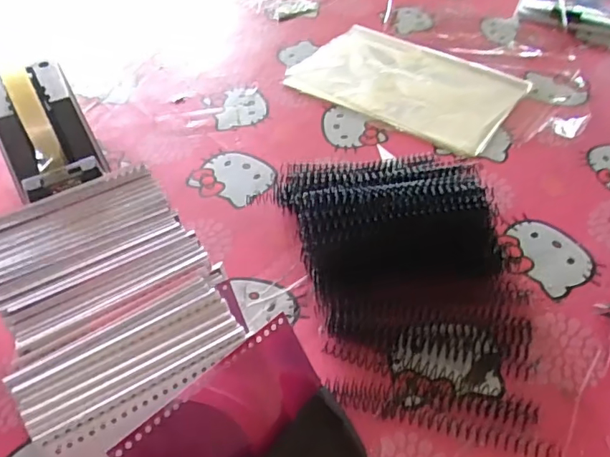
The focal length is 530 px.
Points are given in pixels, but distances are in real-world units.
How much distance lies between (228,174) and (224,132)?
0.235 feet

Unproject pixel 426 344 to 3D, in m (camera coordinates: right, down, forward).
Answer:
(0.092, 0.088, 0.398)

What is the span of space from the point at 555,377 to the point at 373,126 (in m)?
0.324

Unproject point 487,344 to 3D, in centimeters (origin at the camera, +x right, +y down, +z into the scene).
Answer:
(13.8, 8.8, 39.5)

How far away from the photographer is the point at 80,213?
40.1 centimetres

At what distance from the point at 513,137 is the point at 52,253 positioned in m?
0.462

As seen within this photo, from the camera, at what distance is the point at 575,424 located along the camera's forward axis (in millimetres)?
359

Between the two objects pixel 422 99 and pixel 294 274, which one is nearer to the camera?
pixel 294 274

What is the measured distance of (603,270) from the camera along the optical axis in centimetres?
44.7

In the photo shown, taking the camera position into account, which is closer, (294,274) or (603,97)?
(294,274)

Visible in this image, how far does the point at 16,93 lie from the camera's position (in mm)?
433

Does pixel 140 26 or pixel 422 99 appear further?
pixel 140 26

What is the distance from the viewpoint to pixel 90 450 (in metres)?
0.303

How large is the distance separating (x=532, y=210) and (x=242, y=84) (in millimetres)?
372

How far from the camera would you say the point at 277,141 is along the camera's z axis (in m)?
0.576

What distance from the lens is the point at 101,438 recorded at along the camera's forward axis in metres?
0.304

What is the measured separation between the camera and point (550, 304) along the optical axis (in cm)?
42.7

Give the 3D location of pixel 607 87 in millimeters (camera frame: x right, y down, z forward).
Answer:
(365, -170, 632)

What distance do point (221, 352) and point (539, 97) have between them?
0.506 meters

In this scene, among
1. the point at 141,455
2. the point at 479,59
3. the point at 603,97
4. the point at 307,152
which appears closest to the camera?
the point at 141,455

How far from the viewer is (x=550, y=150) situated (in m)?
0.557

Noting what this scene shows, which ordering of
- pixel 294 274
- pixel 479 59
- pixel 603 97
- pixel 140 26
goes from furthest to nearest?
pixel 140 26 > pixel 479 59 > pixel 603 97 > pixel 294 274
